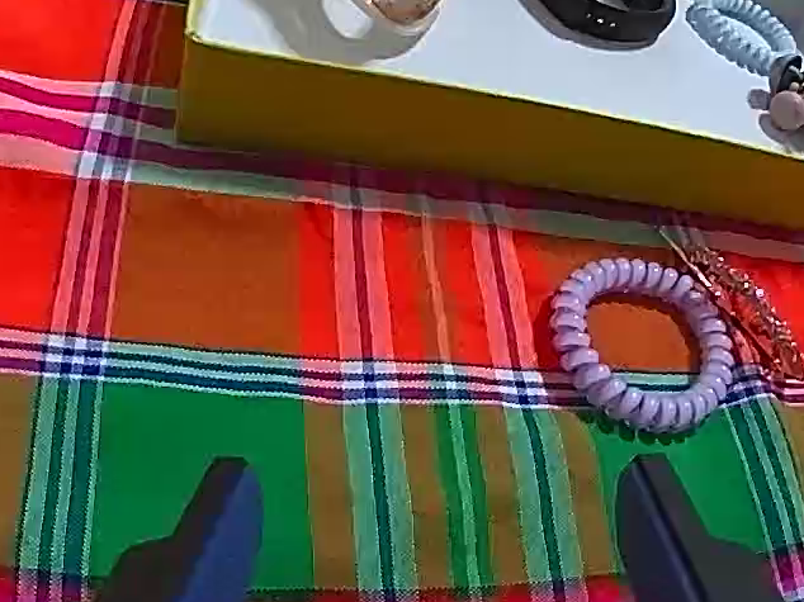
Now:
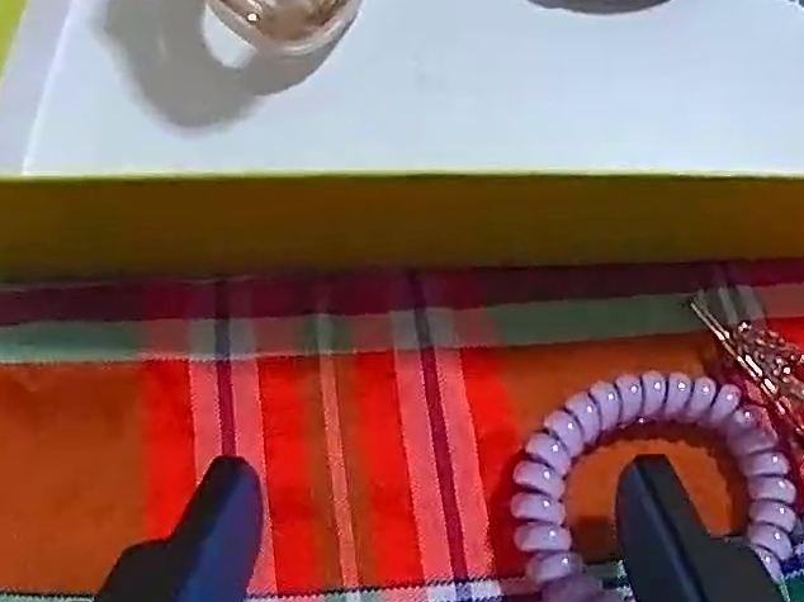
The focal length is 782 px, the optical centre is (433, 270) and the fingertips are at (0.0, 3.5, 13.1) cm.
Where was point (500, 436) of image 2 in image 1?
[539, 287]
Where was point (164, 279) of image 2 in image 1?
[314, 156]
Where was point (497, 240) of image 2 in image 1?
[542, 162]
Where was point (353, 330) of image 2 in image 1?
[442, 207]
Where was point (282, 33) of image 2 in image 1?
[393, 17]
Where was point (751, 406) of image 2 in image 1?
[700, 290]
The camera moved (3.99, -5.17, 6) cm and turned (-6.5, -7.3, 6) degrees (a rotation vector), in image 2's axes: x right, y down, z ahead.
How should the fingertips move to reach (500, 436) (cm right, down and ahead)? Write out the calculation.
In image 1: (539, 287)
Lens distortion: small
Corrected for the turn = (539, 287) rotated by (6.5, 7.3, -6) degrees = (640, 181)
Disparity in y = 181 - 436 = -255 px
Pixels from centre = 181 - 270 = -89 px
Depth = (focal length * move down - pixels from centre * move ahead) / disparity = (782 * (-5.17) - (-89) * 6) / (-255) = (-4042.94 - (-534)) / (-255) = -3508.94 / (-255) = 13.8 cm
Right of the camera = (x - centre x) * depth / focal length = (500 - 433) * 13.8 / 782 = 1.2 cm
Down from the camera = (y - centre y) * depth / focal length = (436 - 270) * 13.8 / 782 = 2.9 cm
Offset = (right, down, depth) - fingertips = (1.2, 2.9, 13.8) - (0.0, 3.5, 13.1) = (1.2, -0.6, 0.7) cm
Would closing now pinch that exact spot? maybe
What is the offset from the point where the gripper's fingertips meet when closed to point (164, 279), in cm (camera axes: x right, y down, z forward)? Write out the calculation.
In image 1: (314, 156)
Lens distortion: small
Corrected for the turn = (314, 156) rotated by (6.5, 7.3, -6) degrees = (397, 74)
Disparity in x = 397 - 164 = 233 px
Pixels from centre = 397 - 433 = -36 px
Depth = (focal length * move right - pixels from centre * move ahead) / disparity = (782 * 3.99 - (-36) * 6) / 233 = (3120.18 - (-216)) / 233 = 3336.18 / 233 = 14.3 cm
Right of the camera: about -5.1 cm
Down from the camera: about 0.2 cm
Offset = (right, down, depth) - fingertips = (-5.1, 0.2, 14.3) - (0.0, 3.5, 13.1) = (-5.1, -3.3, 1.2) cm
Would closing now pinch that exact spot? no
